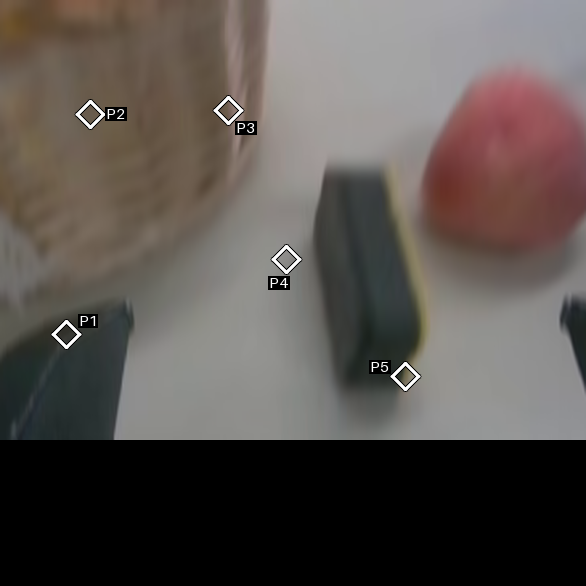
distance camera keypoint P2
The range from the camera to keypoint P2 is 16.3 cm.
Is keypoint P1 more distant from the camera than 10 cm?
No.
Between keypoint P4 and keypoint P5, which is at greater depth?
Measured from the camera, the farther of keypoint P4 and keypoint P5 is keypoint P4.
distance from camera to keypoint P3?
From the lens, keypoint P3 is about 19.3 cm away.
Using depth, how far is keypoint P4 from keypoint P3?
In the real scene, keypoint P4 and keypoint P3 are separated by 6.2 cm, point to point.
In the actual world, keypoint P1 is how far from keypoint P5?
The actual distance between keypoint P1 and keypoint P5 is close to 13.2 cm.
